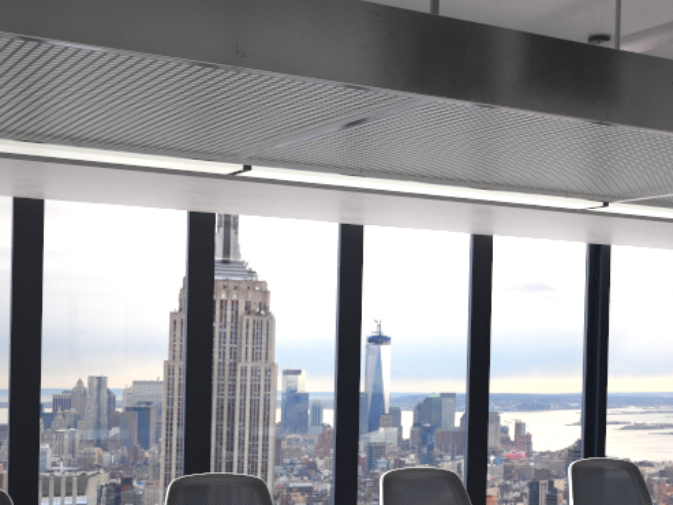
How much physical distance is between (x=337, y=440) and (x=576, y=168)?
5160 millimetres

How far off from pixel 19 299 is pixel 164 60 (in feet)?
18.1

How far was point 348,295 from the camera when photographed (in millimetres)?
8971

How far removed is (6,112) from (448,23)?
50.8 inches

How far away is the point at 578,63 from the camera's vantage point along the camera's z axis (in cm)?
306

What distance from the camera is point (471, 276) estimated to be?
946 cm

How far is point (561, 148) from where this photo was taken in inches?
143

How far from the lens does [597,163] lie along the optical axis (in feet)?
12.8

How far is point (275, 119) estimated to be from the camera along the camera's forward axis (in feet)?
11.1

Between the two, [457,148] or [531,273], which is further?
[531,273]

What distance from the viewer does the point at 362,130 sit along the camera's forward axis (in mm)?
3484

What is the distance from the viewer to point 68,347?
808cm

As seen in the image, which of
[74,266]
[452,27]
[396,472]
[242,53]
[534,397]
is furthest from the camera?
[534,397]

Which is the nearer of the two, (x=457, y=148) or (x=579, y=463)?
(x=457, y=148)

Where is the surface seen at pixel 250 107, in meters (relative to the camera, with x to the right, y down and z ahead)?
(-0.22, -0.37, 3.21)

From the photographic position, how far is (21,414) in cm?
791

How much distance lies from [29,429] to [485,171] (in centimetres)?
469

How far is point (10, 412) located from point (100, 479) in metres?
0.74

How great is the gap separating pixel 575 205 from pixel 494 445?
3644 mm

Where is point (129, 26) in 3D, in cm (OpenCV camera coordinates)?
(-41, -45, 256)

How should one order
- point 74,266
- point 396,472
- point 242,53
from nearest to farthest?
point 242,53 < point 396,472 < point 74,266

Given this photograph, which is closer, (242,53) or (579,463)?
(242,53)

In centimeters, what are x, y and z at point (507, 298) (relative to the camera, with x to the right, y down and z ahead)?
(136, 36, 961)
